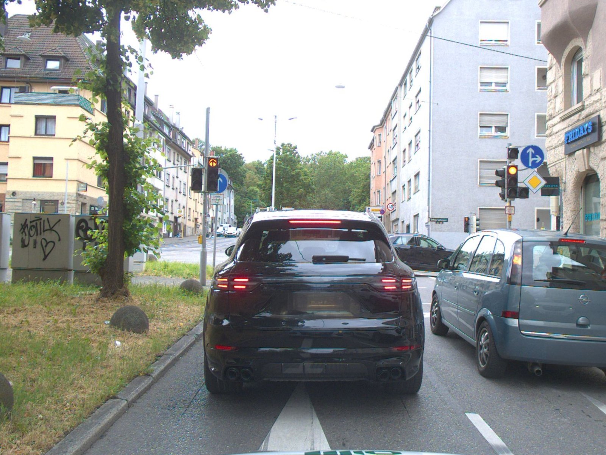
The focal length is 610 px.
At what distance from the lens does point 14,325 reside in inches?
294

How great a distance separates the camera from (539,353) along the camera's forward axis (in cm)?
623

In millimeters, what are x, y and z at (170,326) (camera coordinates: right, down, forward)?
(-1821, 1292, 8471)

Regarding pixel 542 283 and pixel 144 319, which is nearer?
pixel 542 283

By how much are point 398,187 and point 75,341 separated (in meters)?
45.1

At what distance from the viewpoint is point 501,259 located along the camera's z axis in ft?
20.8

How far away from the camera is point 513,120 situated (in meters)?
36.1

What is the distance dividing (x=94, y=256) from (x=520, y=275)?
681 cm

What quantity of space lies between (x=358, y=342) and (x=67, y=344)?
3.44 meters

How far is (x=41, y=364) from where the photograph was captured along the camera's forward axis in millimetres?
5894

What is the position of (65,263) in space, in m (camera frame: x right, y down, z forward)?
(-4.77, 0.69, 12.45)

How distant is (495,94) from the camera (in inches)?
1425

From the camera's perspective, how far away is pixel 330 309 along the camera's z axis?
483cm

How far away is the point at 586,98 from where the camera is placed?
15.4 m

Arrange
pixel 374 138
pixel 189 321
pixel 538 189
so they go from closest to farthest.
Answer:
pixel 189 321
pixel 538 189
pixel 374 138

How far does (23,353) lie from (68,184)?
43.2 m

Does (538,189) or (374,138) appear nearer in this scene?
(538,189)

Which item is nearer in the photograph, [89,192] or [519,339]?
[519,339]

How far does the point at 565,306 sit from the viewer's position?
239 inches

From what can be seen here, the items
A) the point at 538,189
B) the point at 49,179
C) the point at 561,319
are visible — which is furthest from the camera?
the point at 49,179

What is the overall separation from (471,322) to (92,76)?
6787 mm

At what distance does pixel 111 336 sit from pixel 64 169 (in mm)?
42661

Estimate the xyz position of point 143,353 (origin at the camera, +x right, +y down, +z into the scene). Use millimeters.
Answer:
(-1714, 1289, 6657)
